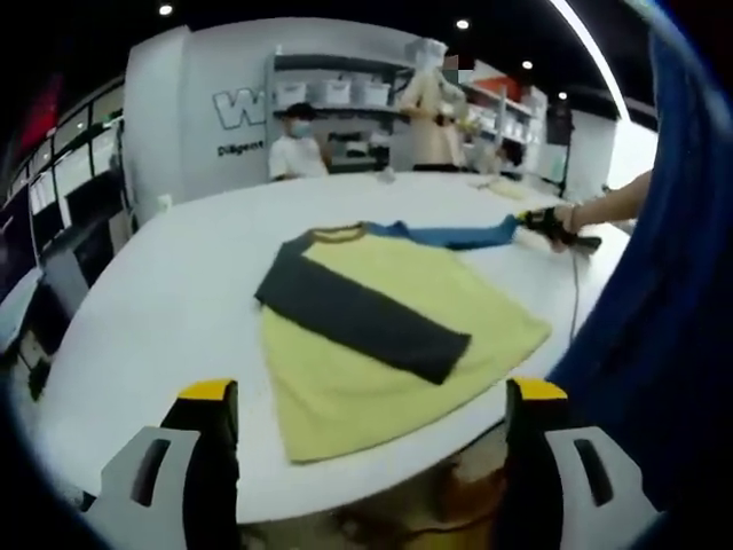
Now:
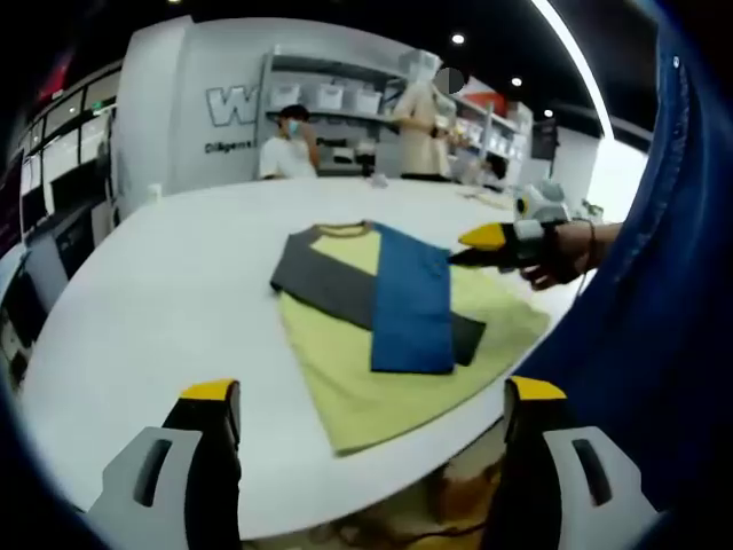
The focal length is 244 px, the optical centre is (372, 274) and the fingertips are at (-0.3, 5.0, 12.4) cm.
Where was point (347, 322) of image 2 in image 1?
[323, 336]
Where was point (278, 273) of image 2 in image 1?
[264, 285]
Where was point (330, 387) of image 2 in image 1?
[297, 403]
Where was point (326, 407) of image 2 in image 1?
[292, 420]
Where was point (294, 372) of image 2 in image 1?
[267, 388]
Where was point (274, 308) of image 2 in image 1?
[256, 322]
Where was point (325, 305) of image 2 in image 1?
[304, 318]
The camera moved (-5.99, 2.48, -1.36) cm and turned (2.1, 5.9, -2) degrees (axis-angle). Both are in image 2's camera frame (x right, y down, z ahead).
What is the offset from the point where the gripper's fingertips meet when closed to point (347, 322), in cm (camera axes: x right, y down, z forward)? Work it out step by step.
Match in image 1: (323, 336)
Lens distortion: small
With the camera's turn undone = (323, 336) rotated by (-2.1, -5.9, 2) degrees = (293, 345)
Disparity in x = 293 - 347 = -54 px
Pixels from centre = 293 - 372 = -79 px
Depth = (focal length × move right - pixels from centre × move ahead) / disparity = (244 × (-5.99) - (-79) × (-1.36)) / (-54) = (-1461.56 - 107.44) / (-54) = -1569 / (-54) = 29.1 cm
Right of the camera = (x - centre x) × depth / focal length = (347 - 372) × 29.1 / 244 = -3.0 cm
Down from the camera = (y - centre y) × depth / focal length = (322 - 274) × 29.1 / 244 = 5.7 cm
Offset = (right, down, depth) - fingertips = (-3.0, 5.7, 29.1) - (-0.3, 5.0, 12.4) = (-2.7, 0.7, 16.7) cm
Between the fingers? no
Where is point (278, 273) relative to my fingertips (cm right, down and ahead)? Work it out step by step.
Match in image 1: (264, 285)
Lens distortion: too large to triangulate
Estimated depth ≈ 33.4 cm
Right of the camera ≈ -13.5 cm
Down from the camera ≈ -0.2 cm
Offset = (right, down, depth) - fingertips = (-13.5, -0.2, 33.4) - (-0.3, 5.0, 12.4) = (-13.2, -5.2, 21.0) cm
Between the fingers? no
